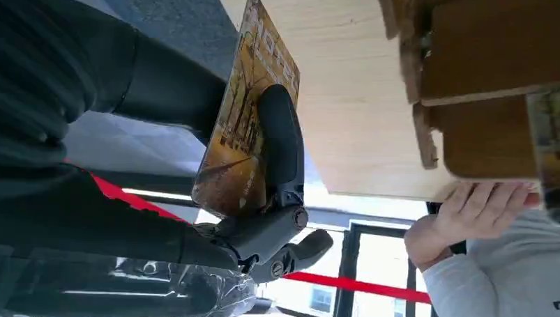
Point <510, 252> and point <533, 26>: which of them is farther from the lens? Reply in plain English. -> Farther: point <510, 252>
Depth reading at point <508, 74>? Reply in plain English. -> Close to 105 millimetres.
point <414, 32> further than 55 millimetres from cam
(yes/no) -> yes
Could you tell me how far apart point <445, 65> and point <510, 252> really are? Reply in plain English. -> Approximately 751 millimetres.
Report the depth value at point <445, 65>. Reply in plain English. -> That's 120 millimetres.
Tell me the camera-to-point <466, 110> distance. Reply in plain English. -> It's roughly 128 millimetres from the lens.
